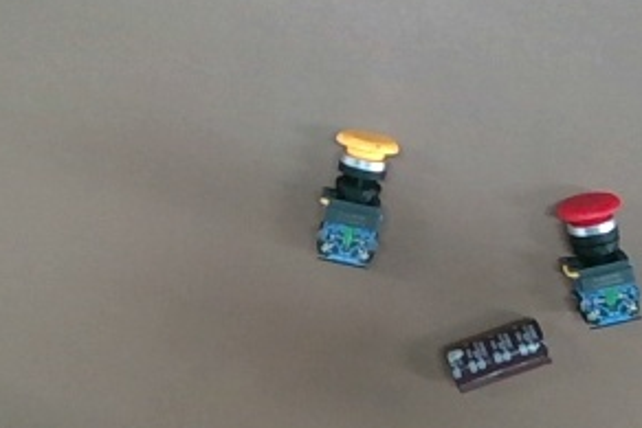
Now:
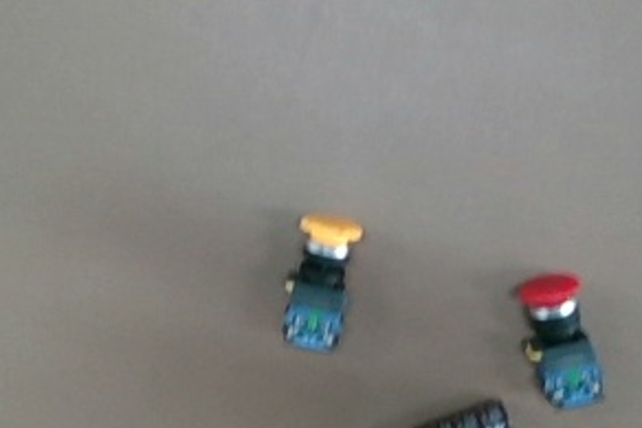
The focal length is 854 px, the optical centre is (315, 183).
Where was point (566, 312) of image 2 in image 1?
[605, 231]
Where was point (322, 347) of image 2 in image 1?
[356, 264]
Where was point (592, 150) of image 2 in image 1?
[637, 65]
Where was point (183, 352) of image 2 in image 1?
[216, 267]
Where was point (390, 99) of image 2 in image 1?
[429, 11]
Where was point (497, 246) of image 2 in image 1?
[537, 164]
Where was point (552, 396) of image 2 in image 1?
[588, 315]
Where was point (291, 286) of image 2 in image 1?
[326, 202]
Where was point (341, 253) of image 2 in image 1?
[378, 168]
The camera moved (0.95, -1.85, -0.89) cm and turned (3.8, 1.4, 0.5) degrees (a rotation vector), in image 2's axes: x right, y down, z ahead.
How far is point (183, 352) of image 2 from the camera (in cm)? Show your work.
Match in image 1: (216, 267)
Lens distortion: small
Without the rotation = (216, 267) rotated by (-3.8, -1.4, -0.5) degrees = (195, 326)
Shift in y = 326 − 352 = -26 px
Pixels from centre = 326 − 183 = 143 px
Depth = (focal length × move down − pixels from centre × move ahead) / shift = (854 × (-1.85) − 143 × (-0.89)) / (-26) = (-1579.9 − (-127.27)) / (-26) = -1452.63 / (-26) = 55.9 cm
